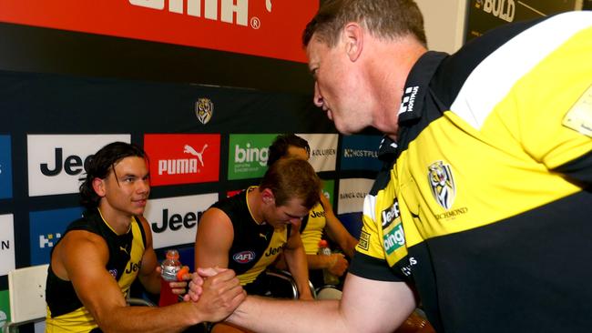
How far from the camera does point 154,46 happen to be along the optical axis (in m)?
2.63

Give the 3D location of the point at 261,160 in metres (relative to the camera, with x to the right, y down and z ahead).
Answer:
(-0.24, -0.04, 3.22)

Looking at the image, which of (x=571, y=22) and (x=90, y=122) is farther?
(x=90, y=122)

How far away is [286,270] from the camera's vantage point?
9.70 feet

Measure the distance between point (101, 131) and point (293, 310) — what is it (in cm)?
165

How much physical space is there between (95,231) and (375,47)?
155 centimetres

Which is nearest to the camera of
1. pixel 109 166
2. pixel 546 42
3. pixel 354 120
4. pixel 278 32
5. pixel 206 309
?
pixel 546 42

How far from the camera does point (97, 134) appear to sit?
2389 mm

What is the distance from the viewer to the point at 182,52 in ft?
9.03

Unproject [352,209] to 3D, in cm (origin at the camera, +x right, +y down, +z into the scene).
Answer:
(49, 38, 398)

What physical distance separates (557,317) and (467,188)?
225mm

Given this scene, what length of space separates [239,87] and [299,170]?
1.01 meters

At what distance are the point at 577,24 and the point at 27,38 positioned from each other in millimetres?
2303

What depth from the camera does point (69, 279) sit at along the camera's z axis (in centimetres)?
192

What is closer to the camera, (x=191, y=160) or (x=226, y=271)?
(x=226, y=271)

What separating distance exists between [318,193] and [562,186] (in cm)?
171

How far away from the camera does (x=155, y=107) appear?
8.46 feet

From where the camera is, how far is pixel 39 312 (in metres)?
2.13

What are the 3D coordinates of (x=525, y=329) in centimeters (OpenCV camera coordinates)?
(35, 25, 70)

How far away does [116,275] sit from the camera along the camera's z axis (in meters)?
2.12

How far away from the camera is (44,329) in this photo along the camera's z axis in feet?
7.61

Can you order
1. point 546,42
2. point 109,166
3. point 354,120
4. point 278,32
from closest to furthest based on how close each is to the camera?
1. point 546,42
2. point 354,120
3. point 109,166
4. point 278,32

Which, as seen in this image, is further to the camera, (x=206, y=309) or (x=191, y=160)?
(x=191, y=160)
